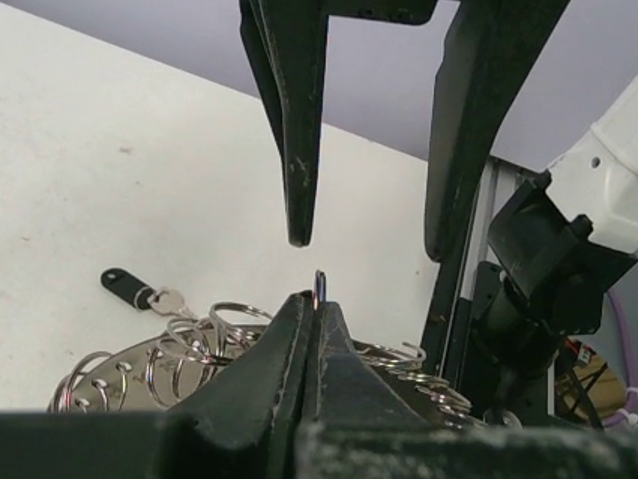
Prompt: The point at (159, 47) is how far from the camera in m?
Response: Roughly 0.754 metres from the viewpoint.

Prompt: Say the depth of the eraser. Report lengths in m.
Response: I can't find the eraser in this picture.

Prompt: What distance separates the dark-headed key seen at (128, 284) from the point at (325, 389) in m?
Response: Just about 0.379 metres.

